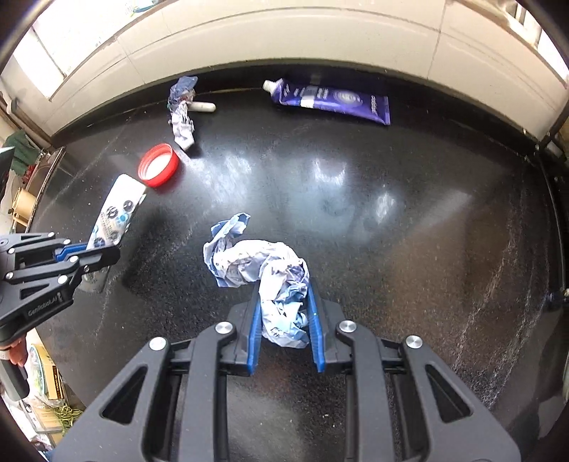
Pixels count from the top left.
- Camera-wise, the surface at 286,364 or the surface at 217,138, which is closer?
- the surface at 286,364
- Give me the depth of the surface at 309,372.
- 5.0 inches
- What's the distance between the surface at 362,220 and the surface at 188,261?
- 5.6 inches
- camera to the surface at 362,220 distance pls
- 6.2 inches
